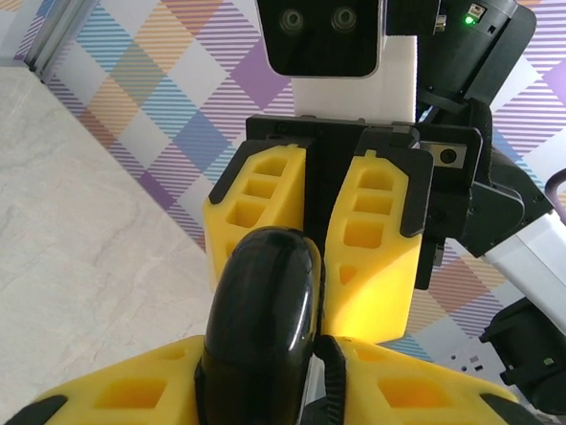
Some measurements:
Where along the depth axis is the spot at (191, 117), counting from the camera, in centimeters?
I'd say 71.5 cm.
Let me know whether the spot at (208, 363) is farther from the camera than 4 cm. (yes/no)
yes
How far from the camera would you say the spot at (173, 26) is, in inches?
Depth: 26.2 in.
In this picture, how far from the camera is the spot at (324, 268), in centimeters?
The spot at (324, 268) sits about 9.8 cm away.
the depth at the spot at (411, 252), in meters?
About 0.099 m from the camera.
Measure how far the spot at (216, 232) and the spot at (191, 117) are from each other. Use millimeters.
They're about 652 mm apart.
